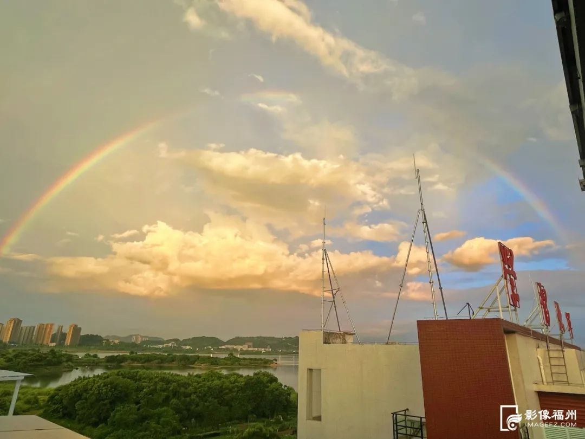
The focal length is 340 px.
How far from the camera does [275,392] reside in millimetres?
46031

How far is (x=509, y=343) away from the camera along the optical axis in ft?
41.4

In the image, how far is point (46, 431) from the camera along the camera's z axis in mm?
4867

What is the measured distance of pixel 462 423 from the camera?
34.4ft

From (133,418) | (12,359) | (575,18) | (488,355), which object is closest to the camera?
(575,18)

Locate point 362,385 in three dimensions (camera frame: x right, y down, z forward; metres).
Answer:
(3.33, 7.85, 15.94)

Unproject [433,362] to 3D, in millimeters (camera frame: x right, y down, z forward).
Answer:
(4740, 4831, 11336)

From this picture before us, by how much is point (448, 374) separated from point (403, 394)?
461cm

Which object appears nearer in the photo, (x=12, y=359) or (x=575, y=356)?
(x=575, y=356)

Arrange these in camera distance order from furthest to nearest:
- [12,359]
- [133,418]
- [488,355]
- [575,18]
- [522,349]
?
[12,359]
[133,418]
[522,349]
[488,355]
[575,18]

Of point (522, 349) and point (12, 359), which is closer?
point (522, 349)

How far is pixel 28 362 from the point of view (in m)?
62.3

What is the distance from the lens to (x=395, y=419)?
46.0 feet

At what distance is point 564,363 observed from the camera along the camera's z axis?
14.4 meters

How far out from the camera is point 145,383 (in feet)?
133

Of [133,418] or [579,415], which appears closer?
[579,415]

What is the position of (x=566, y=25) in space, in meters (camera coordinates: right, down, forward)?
(2.73, -1.93, 3.35)

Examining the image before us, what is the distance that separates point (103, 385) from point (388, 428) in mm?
36003

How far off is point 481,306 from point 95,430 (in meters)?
39.2

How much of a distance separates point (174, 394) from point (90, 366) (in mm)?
49978

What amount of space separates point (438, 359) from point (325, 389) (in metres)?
7.48

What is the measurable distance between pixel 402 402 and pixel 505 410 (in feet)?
17.6

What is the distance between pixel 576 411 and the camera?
12328mm
